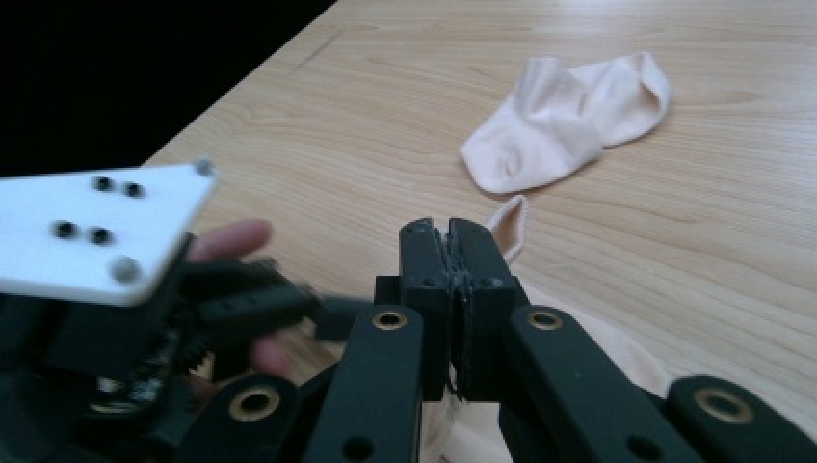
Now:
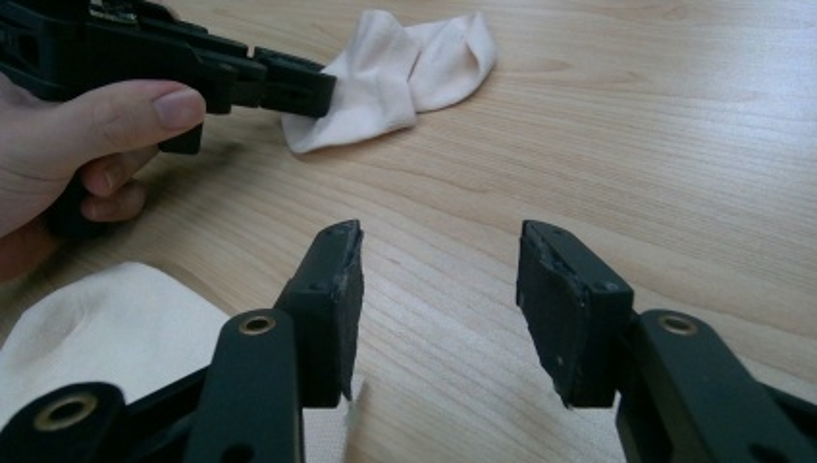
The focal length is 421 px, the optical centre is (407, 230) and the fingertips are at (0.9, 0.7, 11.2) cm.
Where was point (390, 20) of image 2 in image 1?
[557, 65]
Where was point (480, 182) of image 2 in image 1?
[687, 212]
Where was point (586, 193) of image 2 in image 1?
[811, 222]
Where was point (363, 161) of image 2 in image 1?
[556, 193]
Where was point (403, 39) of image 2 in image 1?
[570, 81]
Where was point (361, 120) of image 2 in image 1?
[549, 160]
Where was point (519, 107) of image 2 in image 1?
[711, 139]
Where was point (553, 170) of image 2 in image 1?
[767, 200]
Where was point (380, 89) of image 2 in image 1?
[557, 129]
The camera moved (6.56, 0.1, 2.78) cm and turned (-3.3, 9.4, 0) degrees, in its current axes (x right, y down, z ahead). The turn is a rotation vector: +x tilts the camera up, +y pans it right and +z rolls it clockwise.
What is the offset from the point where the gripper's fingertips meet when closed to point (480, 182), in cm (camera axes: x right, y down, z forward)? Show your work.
Match in image 1: (687, 212)
Lens distortion: small
Corrected for the turn = (687, 212) rotated by (3.3, -9.4, 0) degrees = (597, 190)
Shift in x = 597 - 480 = 117 px
Pixels from centre = 597 - 407 = 190 px
Depth = (focal length * move right - pixels from centre * move ahead) / shift = (421 * 6.56 - 190 * 2.78) / 117 = (2761.76 - 528.2) / 117 = 2233.56 / 117 = 19.1 cm
Right of the camera = (x - centre x) * depth / focal length = (480 - 407) * 19.1 / 421 = 3.3 cm
Down from the camera = (y - centre y) * depth / focal length = (182 - 230) * 19.1 / 421 = -2.2 cm
Offset = (right, down, depth) - fingertips = (3.3, -2.2, 19.1) - (0.9, 0.7, 11.2) = (2.4, -2.9, 7.9) cm
Is that point where the fingertips would close? no
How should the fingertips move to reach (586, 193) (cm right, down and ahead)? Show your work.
Match in image 1: (811, 222)
Lens distortion: small
Corrected for the turn = (811, 222) rotated by (3.3, -9.4, 0) degrees = (696, 200)
Shift in x = 696 - 586 = 110 px
Pixels from centre = 696 - 407 = 289 px
Depth = (focal length * move right - pixels from centre * move ahead) / shift = (421 * 6.56 - 289 * 2.78) / 110 = (2761.76 - 803.42) / 110 = 1958.34 / 110 = 17.8 cm
Right of the camera = (x - centre x) * depth / focal length = (586 - 407) * 17.8 / 421 = 7.6 cm
Down from the camera = (y - centre y) * depth / focal length = (193 - 230) * 17.8 / 421 = -1.6 cm
Offset = (right, down, depth) - fingertips = (7.6, -1.6, 17.8) - (0.9, 0.7, 11.2) = (6.7, -2.3, 6.6) cm
Is that point where the fingertips would close? no
